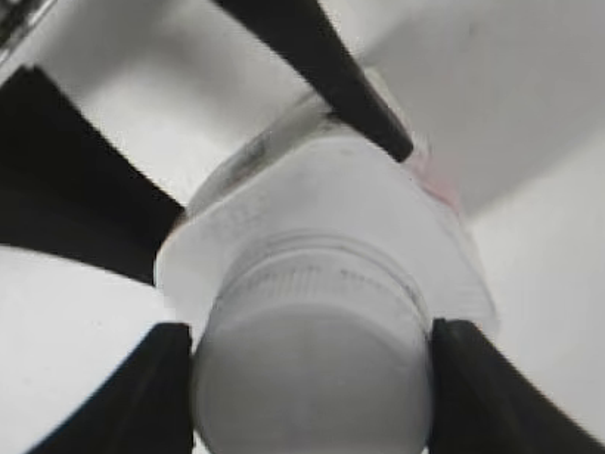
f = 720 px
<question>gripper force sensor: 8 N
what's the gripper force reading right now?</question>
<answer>8 N</answer>
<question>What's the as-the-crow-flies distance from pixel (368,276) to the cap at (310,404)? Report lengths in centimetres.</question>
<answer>Around 2.2cm.</answer>
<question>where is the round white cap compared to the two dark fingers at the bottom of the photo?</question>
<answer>the cap is between the two dark fingers.</answer>
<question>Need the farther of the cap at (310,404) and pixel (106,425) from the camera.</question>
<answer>The cap at (310,404).</answer>
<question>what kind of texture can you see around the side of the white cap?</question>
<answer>it has fine ridges running around its side.</answer>
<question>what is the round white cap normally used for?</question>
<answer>it's normally used to close a container so the contents stay inside.</answer>
